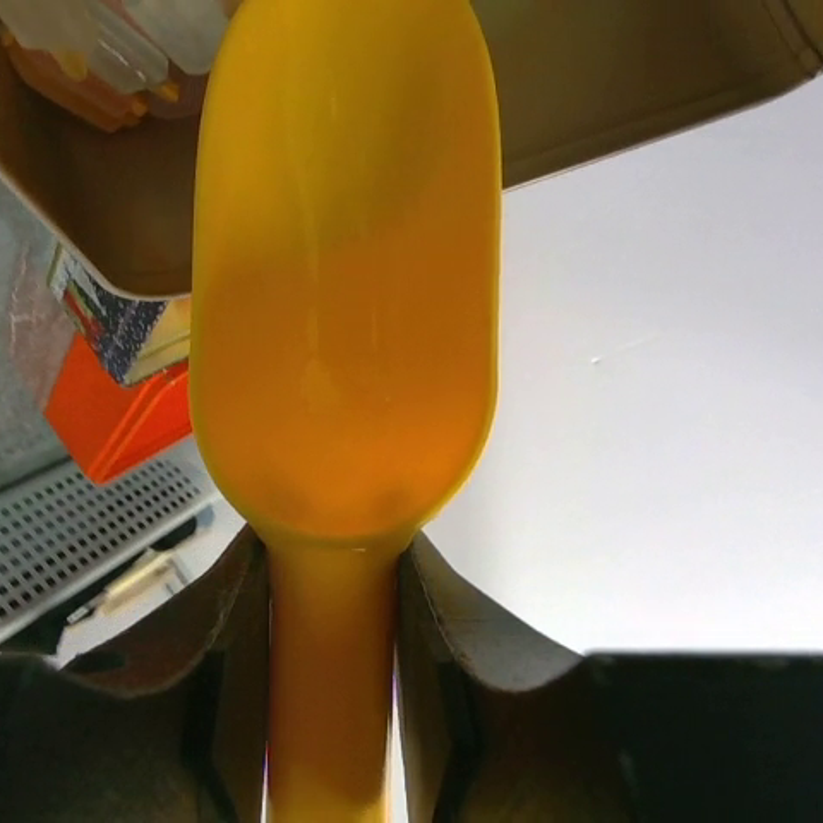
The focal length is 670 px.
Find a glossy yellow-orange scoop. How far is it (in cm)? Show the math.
Pixel: (350, 167)
Opposite edges: (195, 407), (491, 414)
Span in pixels = sqrt((491 - 195)^2 + (414 - 407)^2) = 296 px
Actual span ≈ 4.7 cm
Distance from the camera = focal length * actual span / span in pixels = 670 * 4.7 / 296 = 10.6 cm
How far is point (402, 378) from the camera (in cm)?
10.4
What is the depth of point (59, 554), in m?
0.521
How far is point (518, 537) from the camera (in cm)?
60.9
